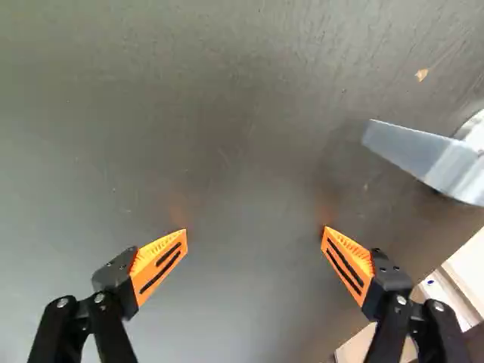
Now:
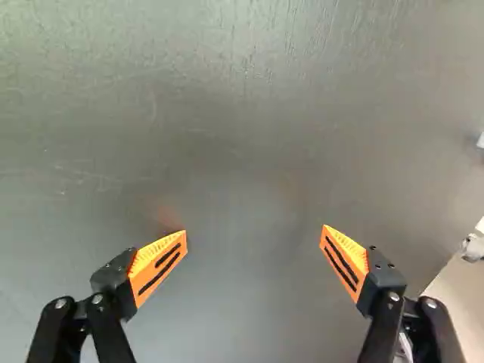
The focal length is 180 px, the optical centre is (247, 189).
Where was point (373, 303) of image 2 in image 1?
on the gripper
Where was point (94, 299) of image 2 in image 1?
on the gripper
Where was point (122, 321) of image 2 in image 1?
on the gripper
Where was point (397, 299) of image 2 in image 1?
on the gripper
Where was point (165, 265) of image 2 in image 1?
on the gripper
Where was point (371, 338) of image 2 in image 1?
on the gripper
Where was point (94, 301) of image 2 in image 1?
on the gripper
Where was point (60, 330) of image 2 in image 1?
on the gripper
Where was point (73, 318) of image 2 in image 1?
on the gripper
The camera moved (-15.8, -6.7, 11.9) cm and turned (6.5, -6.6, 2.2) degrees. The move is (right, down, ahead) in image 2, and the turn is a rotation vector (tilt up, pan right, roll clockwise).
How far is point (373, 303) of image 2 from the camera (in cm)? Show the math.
Match in image 1: it moves with the camera, so can't triangulate
Depth ≈ 10.5 cm
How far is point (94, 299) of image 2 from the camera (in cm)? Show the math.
Match in image 1: it moves with the camera, so can't triangulate
Depth ≈ 9.7 cm
